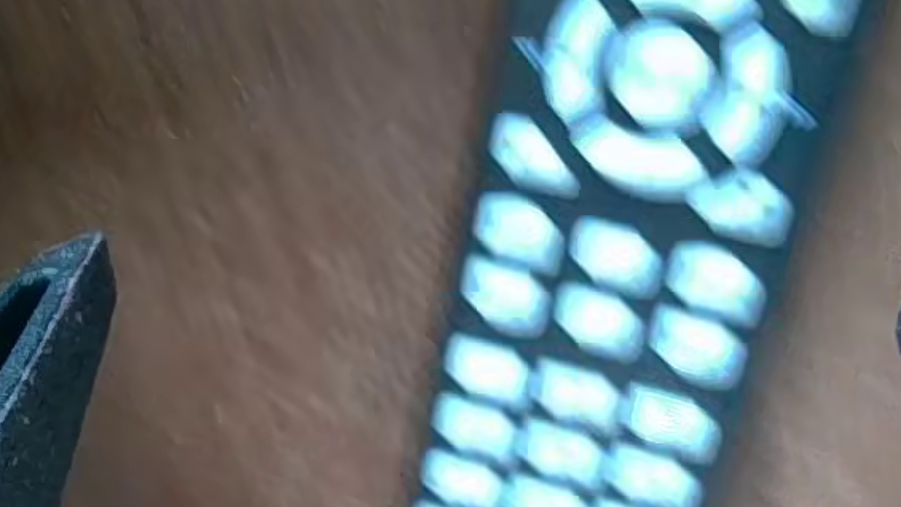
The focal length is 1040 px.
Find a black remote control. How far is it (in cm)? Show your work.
Position in the image: (635, 257)
Edge pixels: (490, 127), (793, 225)
Size in the image = √((793 - 490)² + (225 - 127)²) = 318 px
Real size ≈ 4.5 cm
Distance from the camera = focal length · real size / size in the image = 1040 · 4.5 / 318 = 14.7 cm
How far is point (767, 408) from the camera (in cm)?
17.5
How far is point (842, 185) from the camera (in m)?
0.157
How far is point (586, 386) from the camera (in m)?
0.161
